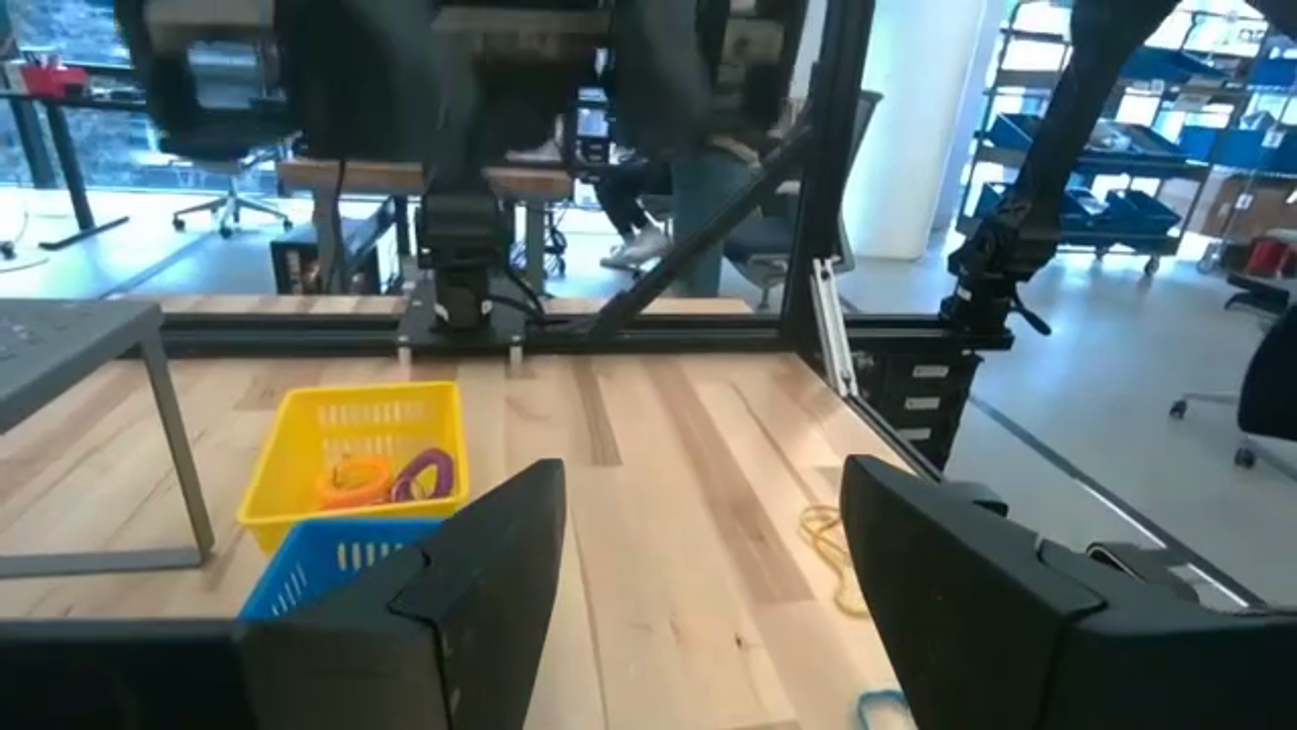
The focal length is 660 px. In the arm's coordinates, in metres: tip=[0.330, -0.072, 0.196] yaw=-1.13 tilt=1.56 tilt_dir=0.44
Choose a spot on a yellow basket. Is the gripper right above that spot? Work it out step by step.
Yellow basket: pixel (390, 422)
Where the gripper would land: below the image
Error right in the image ≈ -0.189 m
Error up in the image ≈ 0.330 m
Image right, in the arm's axes = (cos(yaw), sin(yaw)) = (cos(-1.13), sin(-1.13)) = (0.427, -0.904)
Image up, in the arm's axes = (-sin(yaw), cos(yaw)) = (0.904, 0.427)
Move = error right · image right + error up · image up = -0.189 · (0.427, -0.904) + 0.330 · (0.904, 0.427) = (0.218, 0.312) m
Goal = tip + move = (0.330, -0.072) + (0.218, 0.312) = (0.548, 0.240) m
Distance to move = √(0.218² + 0.312²) = 0.381 m
Lined up (within 0.02 m)? 0.381 ≥ 0.02, so no
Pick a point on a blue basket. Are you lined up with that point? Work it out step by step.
Blue basket: pixel (331, 548)
Where the gripper would land: below the image
Error right in the image ≈ -0.162 m
Error up in the image ≈ 0.178 m
Image right, in the arm's axes = (cos(yaw), sin(yaw)) = (cos(-1.13), sin(-1.13)) = (0.427, -0.904)
Image up, in the arm's axes = (-sin(yaw), cos(yaw)) = (0.904, 0.427)
Move = error right · image right + error up · image up = -0.162 · (0.427, -0.904) + 0.178 · (0.904, 0.427) = (0.092, 0.222) m
Goal = tip + move = (0.330, -0.072) + (0.092, 0.222) = (0.422, 0.150) m
Distance to move = √(0.092² + 0.222²) = 0.240 m
Lined up (within 0.02 m)? 0.240 ≥ 0.02, so no
